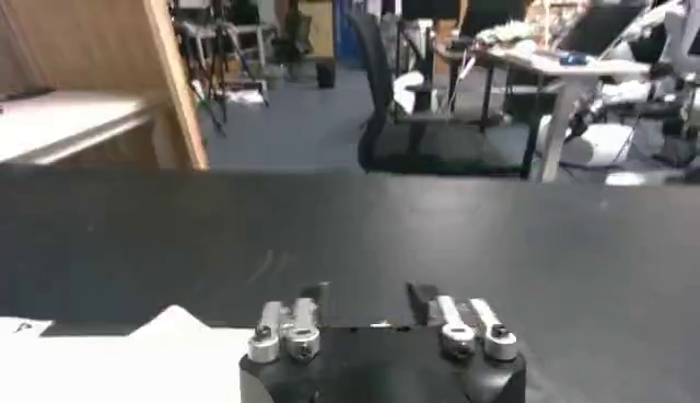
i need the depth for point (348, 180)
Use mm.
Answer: Close to 498 mm.
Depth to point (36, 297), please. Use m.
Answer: 0.30 m from the camera.
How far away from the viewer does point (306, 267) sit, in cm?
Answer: Estimated at 33 cm.
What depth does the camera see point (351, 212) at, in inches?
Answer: Its depth is about 16 in.
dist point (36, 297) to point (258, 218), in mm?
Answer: Just about 207 mm.
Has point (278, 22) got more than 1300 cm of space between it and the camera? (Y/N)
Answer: N
